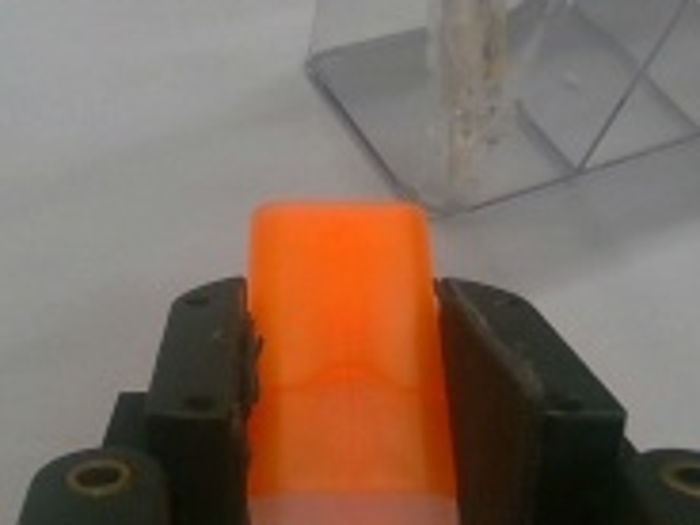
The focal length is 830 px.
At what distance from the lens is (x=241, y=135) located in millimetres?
191

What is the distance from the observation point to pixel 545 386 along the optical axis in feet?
0.25

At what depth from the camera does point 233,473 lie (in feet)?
0.24

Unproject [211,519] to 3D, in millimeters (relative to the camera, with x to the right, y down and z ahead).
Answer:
(-13, 24, 73)

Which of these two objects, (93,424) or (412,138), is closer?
(93,424)

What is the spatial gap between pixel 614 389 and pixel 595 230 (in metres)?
0.04

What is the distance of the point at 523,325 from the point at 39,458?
0.09m

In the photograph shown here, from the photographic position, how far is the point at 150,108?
19.1cm

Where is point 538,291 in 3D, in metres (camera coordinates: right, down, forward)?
(0.039, 0.006, 0.179)

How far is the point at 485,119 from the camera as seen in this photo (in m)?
0.17

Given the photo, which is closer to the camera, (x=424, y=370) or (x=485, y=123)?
(x=424, y=370)

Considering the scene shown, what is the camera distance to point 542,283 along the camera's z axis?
18.1 centimetres

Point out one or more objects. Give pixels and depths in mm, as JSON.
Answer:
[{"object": "highlighter", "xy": [340, 397], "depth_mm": 83}]

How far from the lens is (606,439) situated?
7.4 centimetres

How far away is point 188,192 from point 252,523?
109mm

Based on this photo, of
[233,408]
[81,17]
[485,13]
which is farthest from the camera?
[81,17]

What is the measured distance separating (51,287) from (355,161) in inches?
2.96

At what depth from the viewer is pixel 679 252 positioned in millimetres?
195
